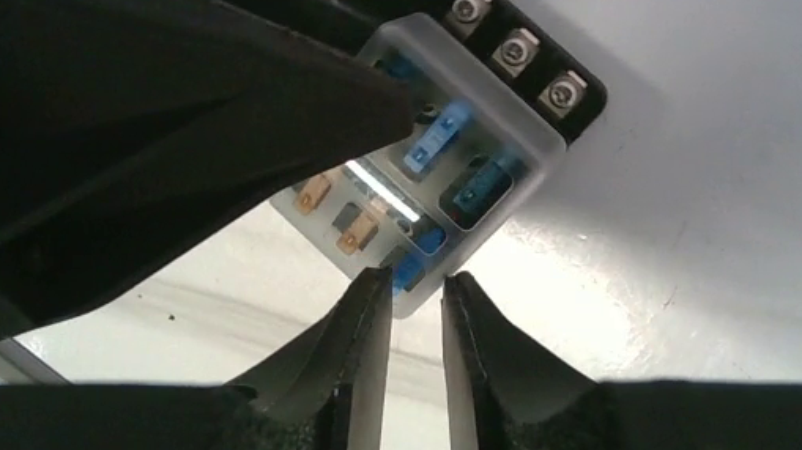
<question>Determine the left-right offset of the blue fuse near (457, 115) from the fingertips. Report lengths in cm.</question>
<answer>Right by 1.2cm.</answer>
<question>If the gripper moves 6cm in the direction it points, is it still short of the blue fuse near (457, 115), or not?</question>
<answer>No.</answer>
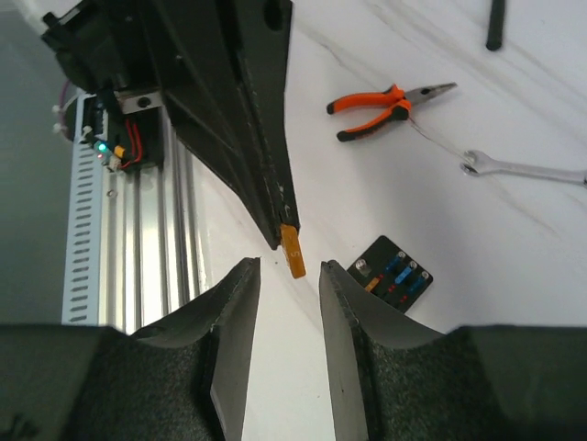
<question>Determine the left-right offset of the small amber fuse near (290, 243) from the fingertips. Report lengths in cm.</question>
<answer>Right by 0.3cm.</answer>
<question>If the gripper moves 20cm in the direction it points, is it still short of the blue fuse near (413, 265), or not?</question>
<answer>No.</answer>
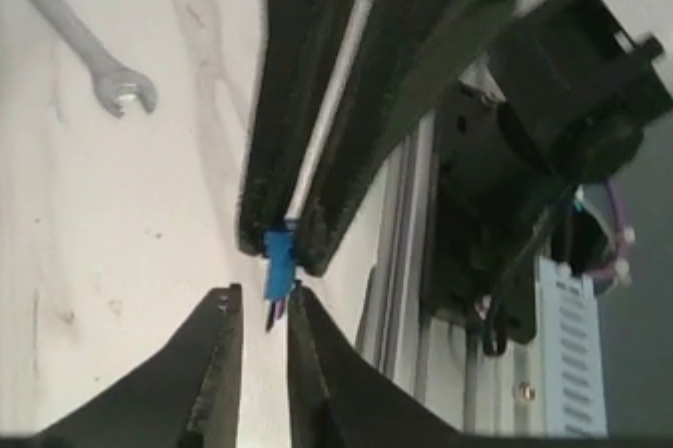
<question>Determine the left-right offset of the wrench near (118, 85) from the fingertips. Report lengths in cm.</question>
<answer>Left by 7.6cm.</answer>
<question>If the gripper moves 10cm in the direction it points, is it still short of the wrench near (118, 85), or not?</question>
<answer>Yes.</answer>
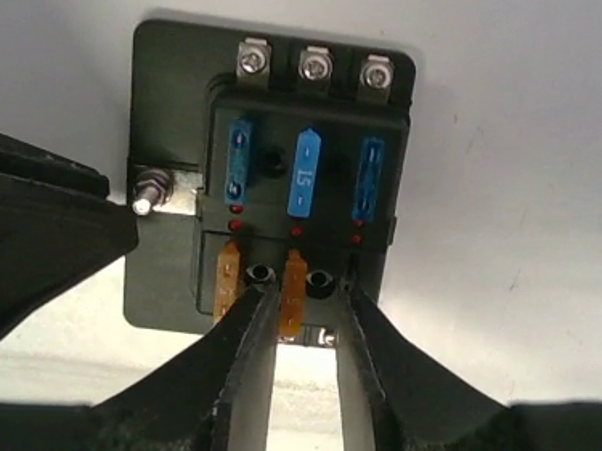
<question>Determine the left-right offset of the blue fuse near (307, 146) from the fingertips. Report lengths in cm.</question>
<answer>Right by 0.3cm.</answer>
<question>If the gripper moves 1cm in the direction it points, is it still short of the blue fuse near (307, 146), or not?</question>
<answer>Yes.</answer>
